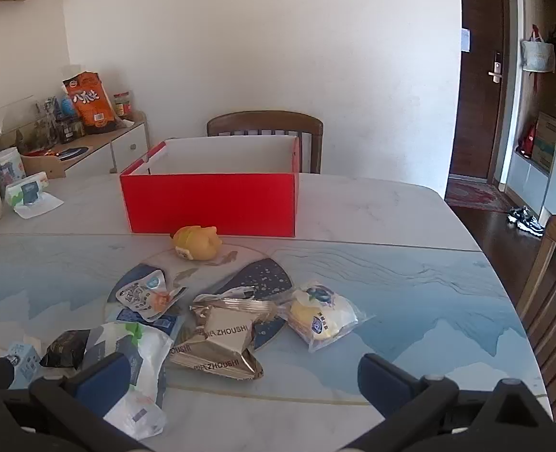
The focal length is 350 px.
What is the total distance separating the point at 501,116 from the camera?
9.074ft

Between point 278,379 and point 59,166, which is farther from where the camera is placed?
point 59,166

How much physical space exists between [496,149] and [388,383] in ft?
11.698

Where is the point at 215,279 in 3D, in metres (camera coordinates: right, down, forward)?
(-0.079, 0.067, 0.440)

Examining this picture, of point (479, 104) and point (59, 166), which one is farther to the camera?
point (479, 104)

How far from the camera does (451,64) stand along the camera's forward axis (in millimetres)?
1157

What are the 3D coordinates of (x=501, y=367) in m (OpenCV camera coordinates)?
(0.256, 0.148, 0.318)

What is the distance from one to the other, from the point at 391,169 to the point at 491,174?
230.5 centimetres

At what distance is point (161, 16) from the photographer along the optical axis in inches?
43.14

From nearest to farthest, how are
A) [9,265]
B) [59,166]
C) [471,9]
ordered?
[9,265] → [59,166] → [471,9]

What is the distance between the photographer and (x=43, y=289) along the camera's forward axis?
411 mm

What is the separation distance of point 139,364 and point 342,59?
3.961 feet

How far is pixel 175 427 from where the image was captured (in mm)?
263

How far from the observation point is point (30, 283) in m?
0.424

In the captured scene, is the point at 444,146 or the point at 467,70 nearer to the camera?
the point at 444,146

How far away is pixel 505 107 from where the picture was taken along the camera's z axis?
2728mm

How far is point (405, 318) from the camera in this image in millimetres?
390

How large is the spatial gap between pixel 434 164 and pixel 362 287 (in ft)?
3.685

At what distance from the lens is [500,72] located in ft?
8.593

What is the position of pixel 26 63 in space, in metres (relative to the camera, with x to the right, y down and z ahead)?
(-0.877, -0.631, 0.947)

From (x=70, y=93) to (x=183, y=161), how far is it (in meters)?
0.724

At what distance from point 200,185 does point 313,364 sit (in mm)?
300

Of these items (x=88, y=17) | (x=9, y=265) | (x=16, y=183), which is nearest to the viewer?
(x=9, y=265)
